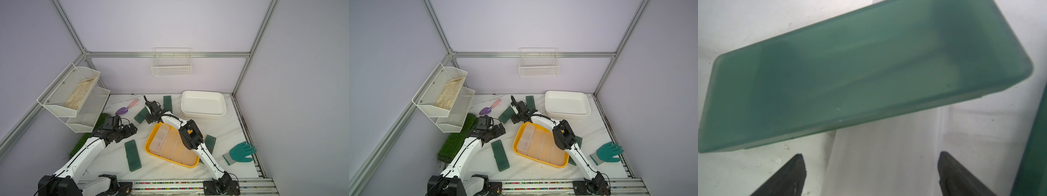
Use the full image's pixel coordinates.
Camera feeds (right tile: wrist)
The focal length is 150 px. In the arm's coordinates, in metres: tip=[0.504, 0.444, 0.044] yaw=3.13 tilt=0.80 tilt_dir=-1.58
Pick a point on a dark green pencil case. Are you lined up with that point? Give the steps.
Dark green pencil case: at (855, 64)
Going straight down, the gripper lands at: (869, 156)
Gap right in the image ≈ -0.010 m
Gap up in the image ≈ 0.055 m
Image right, in the arm's axes = (cos(yaw), sin(yaw)) = (cos(3.13), sin(3.13)) = (-1.000, 0.012)
Image up, in the arm's axes = (-sin(yaw), cos(yaw)) = (-0.012, -1.000)
Move = gap right · image right + gap up · image up = -0.010 · (-1.000, 0.012) + 0.055 · (-0.012, -1.000) = (0.009, -0.055) m
Goal = tip + move = (0.504, 0.444) + (0.009, -0.055) = (0.513, 0.389) m
Length of the move = √(0.009² + (-0.055)²) = 0.056 m
Lined up (within 0.02 m)? 0.056 ≥ 0.02, so no
